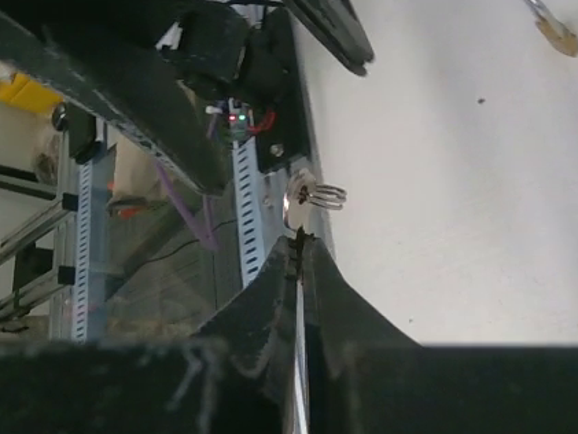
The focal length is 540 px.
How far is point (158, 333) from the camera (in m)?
0.784
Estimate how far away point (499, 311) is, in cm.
38.7
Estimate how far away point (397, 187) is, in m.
0.470
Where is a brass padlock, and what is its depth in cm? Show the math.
Position in the image: (559, 35)
Opposite edges: (524, 1), (577, 53)
Size in the image = sqrt((577 - 524)^2 + (53 - 1)^2) = 74 px
Physical size: about 5.5 cm
Depth = focal length * physical size / size in the image = 540 * 5.5 / 74 = 40.1 cm
